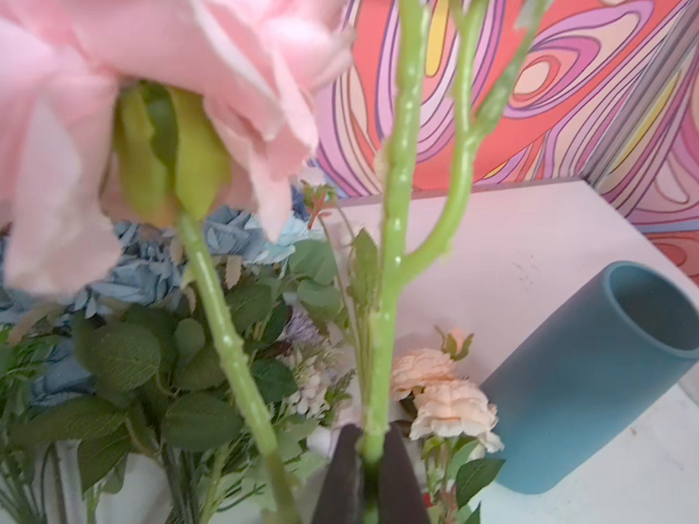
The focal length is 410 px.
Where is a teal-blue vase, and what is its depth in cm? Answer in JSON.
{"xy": [620, 340], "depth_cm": 26.1}
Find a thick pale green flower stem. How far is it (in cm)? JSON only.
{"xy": [276, 472], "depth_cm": 9.5}
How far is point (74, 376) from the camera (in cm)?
29.0
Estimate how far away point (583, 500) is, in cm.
38.3
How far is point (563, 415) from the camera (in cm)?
31.0
